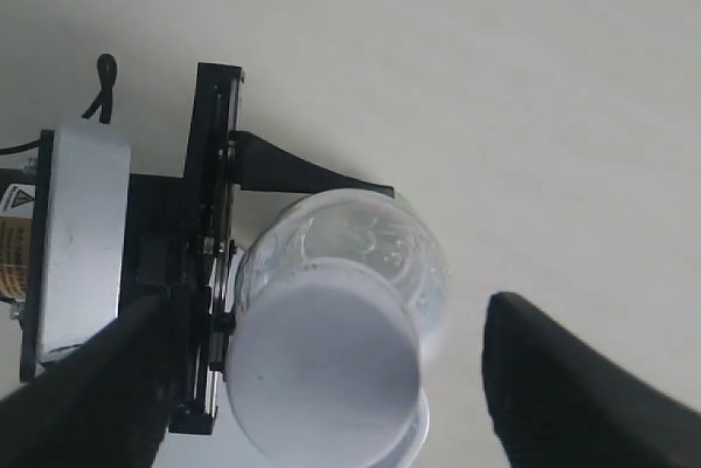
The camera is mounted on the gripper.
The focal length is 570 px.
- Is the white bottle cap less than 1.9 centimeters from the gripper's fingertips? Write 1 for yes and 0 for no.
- 1
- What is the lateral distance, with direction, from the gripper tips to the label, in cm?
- Left: 12.7 centimeters
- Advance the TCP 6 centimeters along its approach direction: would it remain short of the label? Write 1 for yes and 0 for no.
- 1
